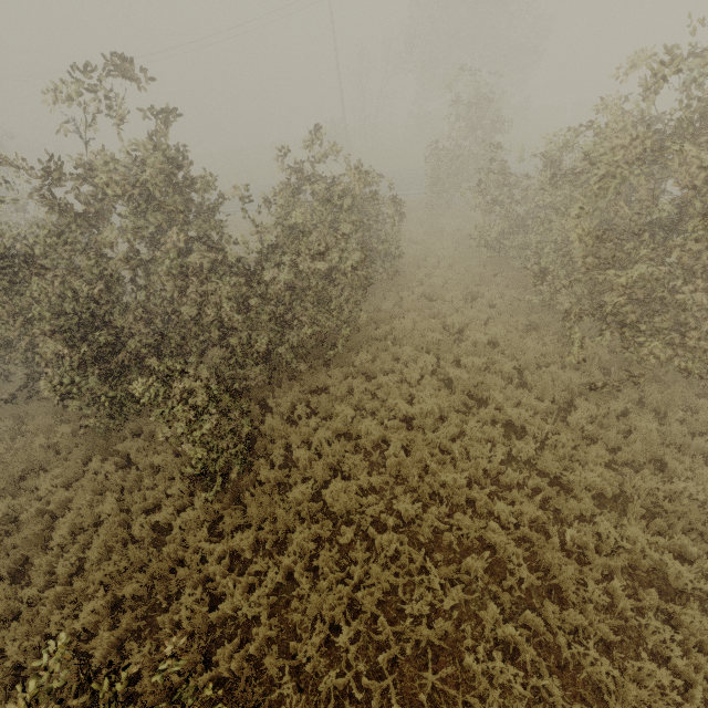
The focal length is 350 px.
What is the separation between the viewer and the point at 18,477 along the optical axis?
30.4 feet

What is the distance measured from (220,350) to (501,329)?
831 cm

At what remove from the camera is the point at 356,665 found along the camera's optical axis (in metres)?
5.45

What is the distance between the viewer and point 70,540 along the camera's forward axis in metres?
7.73

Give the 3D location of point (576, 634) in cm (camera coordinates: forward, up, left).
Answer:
(536, -425, -337)

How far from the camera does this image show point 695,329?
6.18 metres

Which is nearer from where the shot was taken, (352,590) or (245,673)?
(245,673)

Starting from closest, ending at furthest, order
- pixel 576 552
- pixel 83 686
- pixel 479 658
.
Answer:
pixel 83 686 < pixel 479 658 < pixel 576 552

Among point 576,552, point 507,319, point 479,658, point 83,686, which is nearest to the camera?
point 83,686

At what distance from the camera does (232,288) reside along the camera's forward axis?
852 centimetres

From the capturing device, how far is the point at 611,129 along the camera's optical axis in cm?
773

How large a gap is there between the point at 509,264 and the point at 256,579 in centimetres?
1333

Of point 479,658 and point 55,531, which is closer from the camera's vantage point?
point 479,658

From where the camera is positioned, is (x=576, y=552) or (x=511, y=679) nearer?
(x=511, y=679)

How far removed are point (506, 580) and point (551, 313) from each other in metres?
8.00

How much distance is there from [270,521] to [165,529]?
2.42 meters

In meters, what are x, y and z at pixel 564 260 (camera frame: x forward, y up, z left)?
(9.99, 2.64, -5.95)

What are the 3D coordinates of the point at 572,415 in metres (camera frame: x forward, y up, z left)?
(7.91, -1.37, -4.88)

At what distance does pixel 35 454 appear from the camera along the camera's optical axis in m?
9.39
